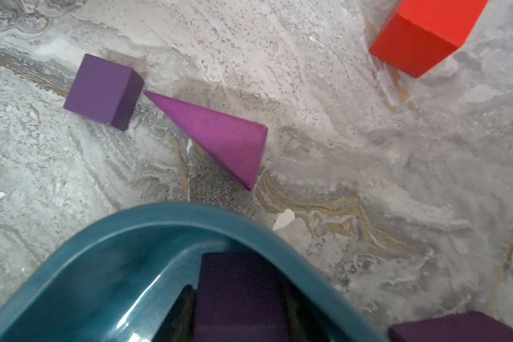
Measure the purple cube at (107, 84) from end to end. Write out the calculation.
True size ≈ 3.1 cm
Edges: (94, 121), (116, 63)
Size in the image = √((116 - 94)² + (121 - 63)²) = 62 px
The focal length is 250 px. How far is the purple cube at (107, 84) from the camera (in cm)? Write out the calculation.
Distance = focal length · true size / size in the image = 250 · 3.1 / 62 = 12.5 cm
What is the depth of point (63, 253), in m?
0.068
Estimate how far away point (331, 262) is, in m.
0.122
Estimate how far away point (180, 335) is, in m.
0.070
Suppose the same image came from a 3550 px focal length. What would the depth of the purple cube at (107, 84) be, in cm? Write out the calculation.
Distance = focal length · true size / size in the image = 3550 · 3.1 / 62 = 177.5 cm
